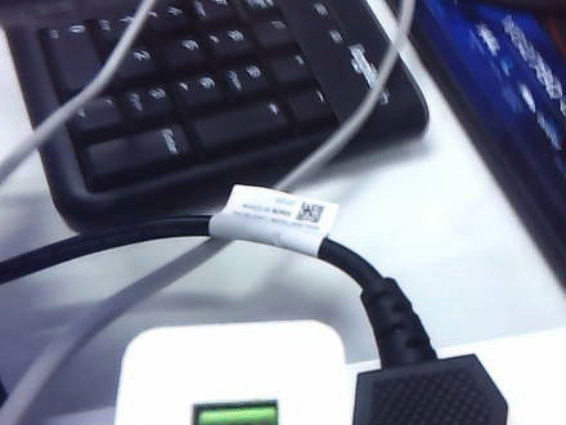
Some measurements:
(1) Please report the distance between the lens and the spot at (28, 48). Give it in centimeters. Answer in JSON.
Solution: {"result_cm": 23.7}
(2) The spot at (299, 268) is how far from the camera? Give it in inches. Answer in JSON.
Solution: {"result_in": 8.6}
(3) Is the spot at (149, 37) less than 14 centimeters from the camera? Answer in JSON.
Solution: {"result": false}
